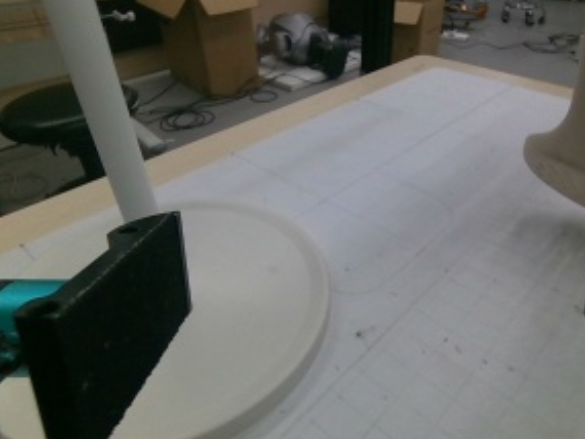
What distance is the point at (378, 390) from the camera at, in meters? About 0.241m.
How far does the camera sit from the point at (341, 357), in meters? About 0.260m.
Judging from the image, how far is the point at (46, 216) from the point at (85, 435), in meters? About 0.383m.
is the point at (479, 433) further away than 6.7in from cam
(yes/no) Yes.
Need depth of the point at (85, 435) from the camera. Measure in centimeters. About 6.7cm.
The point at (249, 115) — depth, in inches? About 83.1in.
